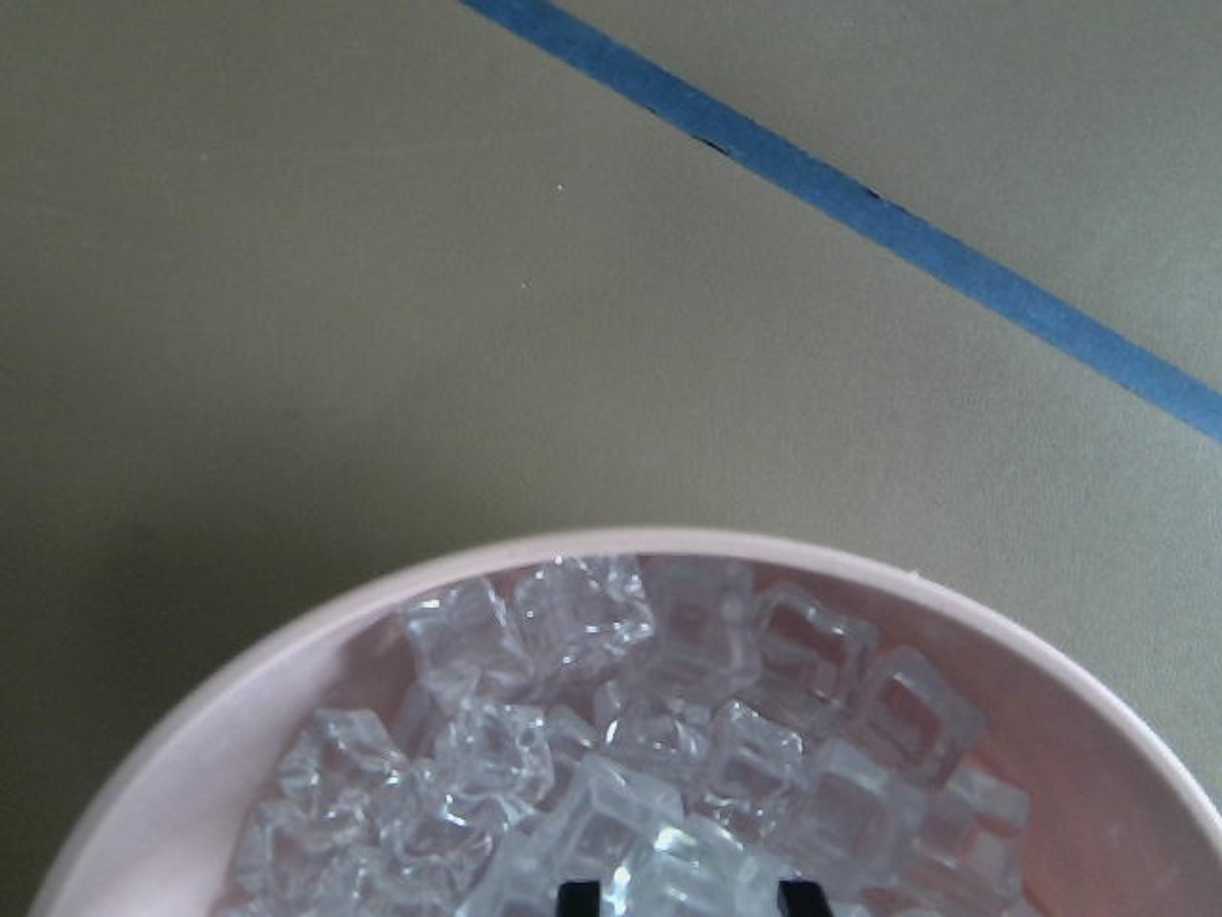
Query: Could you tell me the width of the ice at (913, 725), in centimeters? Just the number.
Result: 2.4
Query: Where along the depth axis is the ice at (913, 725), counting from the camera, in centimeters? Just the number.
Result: 17.7
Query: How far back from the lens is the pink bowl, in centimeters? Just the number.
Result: 14.9
